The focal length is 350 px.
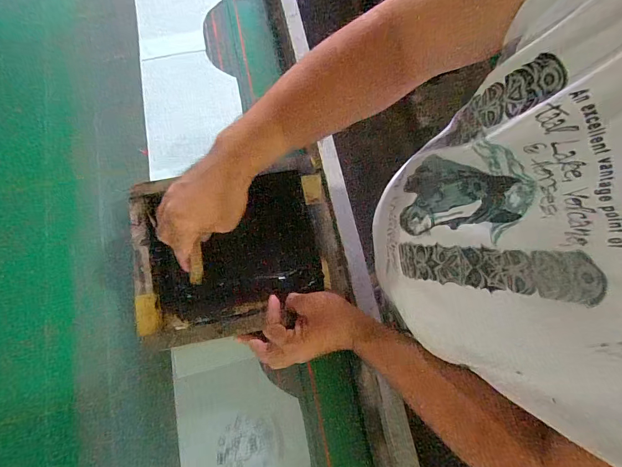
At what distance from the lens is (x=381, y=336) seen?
0.437m

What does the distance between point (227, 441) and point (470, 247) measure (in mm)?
408

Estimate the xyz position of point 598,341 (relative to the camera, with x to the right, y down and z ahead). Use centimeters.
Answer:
(18.4, 6.9, 22.5)

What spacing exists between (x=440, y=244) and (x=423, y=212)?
3.9 centimetres

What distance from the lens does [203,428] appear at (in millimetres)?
483

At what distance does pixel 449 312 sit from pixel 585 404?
0.120 meters

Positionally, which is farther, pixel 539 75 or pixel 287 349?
pixel 287 349

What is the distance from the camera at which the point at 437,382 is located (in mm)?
404

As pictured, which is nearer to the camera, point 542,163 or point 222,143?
point 542,163

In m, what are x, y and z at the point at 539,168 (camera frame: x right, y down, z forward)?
(0.164, -0.046, 0.254)

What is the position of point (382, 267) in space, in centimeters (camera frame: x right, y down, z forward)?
(8.9, 4.2, 44.2)

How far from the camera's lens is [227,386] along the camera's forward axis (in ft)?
1.665

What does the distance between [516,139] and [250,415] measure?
464mm

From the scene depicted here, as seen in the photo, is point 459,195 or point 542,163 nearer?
point 542,163

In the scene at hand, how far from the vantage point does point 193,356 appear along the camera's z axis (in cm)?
51.5

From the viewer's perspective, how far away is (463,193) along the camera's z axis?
329mm

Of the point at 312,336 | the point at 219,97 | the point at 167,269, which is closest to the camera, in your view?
the point at 312,336

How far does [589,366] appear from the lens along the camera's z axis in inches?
9.35

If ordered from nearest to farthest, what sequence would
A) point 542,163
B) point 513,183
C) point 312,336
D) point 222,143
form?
point 542,163 < point 513,183 < point 222,143 < point 312,336

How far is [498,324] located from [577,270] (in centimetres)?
8.8

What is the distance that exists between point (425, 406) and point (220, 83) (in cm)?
61.5

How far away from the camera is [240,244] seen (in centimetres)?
55.9

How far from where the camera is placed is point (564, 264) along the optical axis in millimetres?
238
